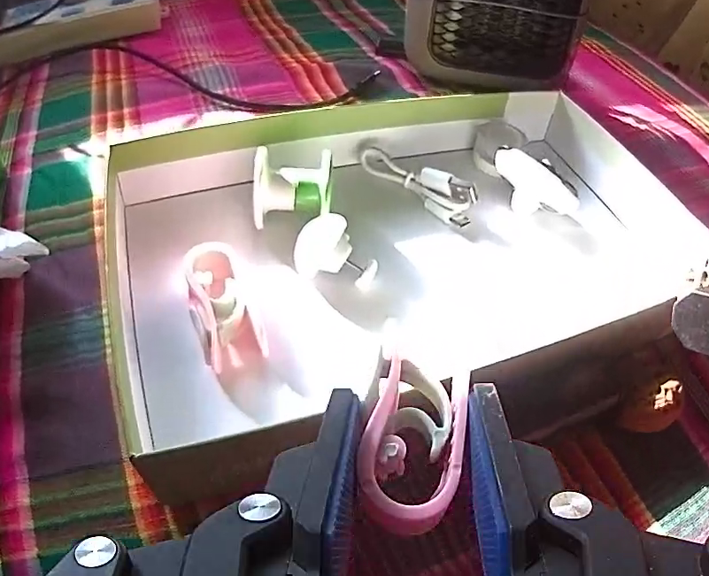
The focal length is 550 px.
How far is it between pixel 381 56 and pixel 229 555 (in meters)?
0.36

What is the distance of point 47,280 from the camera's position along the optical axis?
208 millimetres

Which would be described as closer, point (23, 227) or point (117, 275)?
point (117, 275)

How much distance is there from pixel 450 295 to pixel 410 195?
0.204 ft

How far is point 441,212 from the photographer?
0.809 feet

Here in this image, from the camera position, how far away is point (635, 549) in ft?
0.21

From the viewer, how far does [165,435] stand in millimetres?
167

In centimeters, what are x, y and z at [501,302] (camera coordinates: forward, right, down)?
(21.8, 6.0, 0.6)

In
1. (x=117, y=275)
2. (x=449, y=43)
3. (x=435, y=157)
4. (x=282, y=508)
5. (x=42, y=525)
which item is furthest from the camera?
(x=449, y=43)

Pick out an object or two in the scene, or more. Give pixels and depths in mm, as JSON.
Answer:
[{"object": "pink hook", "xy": [412, 458], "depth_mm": 115}]

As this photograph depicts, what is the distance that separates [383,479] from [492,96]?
22.1 centimetres

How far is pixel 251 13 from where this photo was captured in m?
0.41

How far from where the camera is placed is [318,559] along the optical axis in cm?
7.2

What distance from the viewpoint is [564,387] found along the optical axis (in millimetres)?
183

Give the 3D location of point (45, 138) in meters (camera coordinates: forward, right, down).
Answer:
(0.274, -0.183, -0.084)

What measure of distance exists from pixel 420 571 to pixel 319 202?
0.14 metres

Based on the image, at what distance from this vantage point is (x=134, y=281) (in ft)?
0.69

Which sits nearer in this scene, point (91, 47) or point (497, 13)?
point (497, 13)
